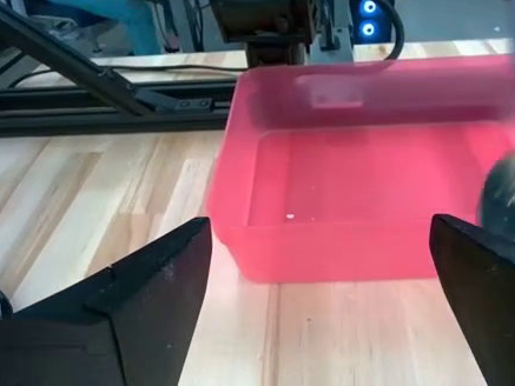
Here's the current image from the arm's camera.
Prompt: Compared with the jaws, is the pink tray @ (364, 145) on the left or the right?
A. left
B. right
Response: B

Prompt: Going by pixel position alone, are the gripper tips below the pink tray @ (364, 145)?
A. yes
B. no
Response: A

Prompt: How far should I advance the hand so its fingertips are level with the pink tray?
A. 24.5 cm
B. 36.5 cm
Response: A

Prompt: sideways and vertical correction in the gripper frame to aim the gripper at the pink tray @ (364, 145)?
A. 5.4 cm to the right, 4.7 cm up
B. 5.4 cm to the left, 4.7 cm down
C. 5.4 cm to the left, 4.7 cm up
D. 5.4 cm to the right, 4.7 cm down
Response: D

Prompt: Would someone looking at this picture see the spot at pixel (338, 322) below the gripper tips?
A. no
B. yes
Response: B

